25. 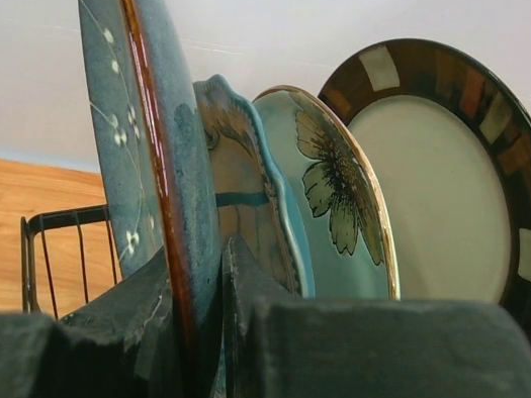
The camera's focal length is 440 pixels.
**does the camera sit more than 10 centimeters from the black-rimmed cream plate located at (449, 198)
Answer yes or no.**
yes

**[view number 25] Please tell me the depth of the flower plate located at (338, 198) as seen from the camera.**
approx. 24 centimeters

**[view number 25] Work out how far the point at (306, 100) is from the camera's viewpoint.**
approx. 23 centimeters

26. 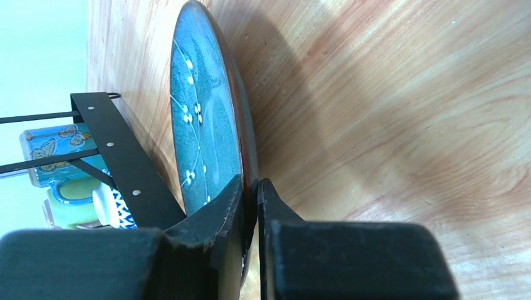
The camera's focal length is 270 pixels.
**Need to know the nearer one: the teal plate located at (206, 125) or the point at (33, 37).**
the teal plate located at (206, 125)

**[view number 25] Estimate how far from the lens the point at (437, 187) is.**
approx. 26 centimeters

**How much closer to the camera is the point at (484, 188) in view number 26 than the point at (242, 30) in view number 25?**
41 centimeters

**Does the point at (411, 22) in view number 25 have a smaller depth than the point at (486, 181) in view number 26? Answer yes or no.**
no

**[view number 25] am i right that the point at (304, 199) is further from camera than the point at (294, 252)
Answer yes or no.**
yes

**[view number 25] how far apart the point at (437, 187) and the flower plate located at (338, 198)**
approx. 7 centimeters

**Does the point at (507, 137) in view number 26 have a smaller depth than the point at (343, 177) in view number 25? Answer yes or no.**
yes

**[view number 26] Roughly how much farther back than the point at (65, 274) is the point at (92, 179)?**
approx. 37 centimeters

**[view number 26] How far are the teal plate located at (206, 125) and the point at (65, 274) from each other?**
approx. 20 centimeters

